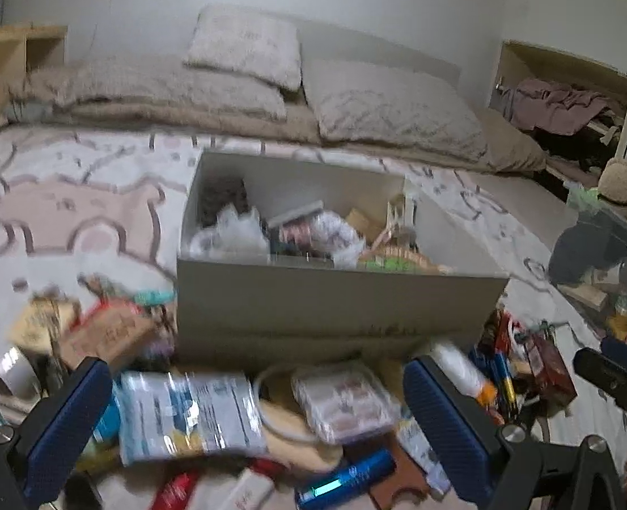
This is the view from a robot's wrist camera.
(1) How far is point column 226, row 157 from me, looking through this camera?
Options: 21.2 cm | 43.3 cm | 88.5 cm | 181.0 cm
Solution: 43.3 cm
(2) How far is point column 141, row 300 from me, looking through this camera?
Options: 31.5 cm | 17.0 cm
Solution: 31.5 cm
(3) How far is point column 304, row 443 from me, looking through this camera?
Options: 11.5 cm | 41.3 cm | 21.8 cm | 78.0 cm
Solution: 21.8 cm
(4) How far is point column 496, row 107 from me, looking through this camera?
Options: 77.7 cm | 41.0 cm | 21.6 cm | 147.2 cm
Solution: 147.2 cm
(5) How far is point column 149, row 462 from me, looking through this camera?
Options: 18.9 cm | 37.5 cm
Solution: 18.9 cm
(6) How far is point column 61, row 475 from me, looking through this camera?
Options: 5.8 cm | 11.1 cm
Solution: 5.8 cm
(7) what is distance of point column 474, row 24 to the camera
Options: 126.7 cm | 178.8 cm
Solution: 126.7 cm
